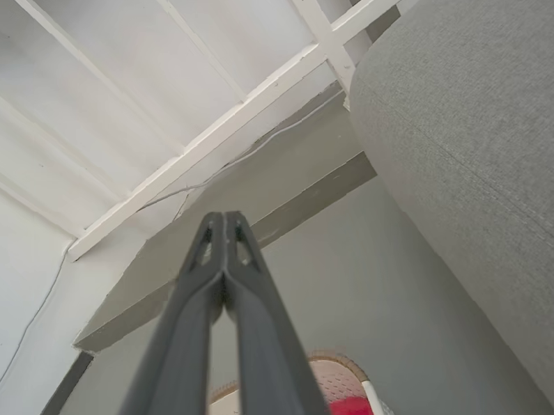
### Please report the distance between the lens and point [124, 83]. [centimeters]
87.6 cm

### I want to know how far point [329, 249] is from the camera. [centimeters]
69.9 cm

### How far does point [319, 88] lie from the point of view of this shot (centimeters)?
95.6 cm

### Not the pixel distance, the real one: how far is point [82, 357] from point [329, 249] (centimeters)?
78.2 cm

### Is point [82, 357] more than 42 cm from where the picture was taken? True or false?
true

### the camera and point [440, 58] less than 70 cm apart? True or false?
true

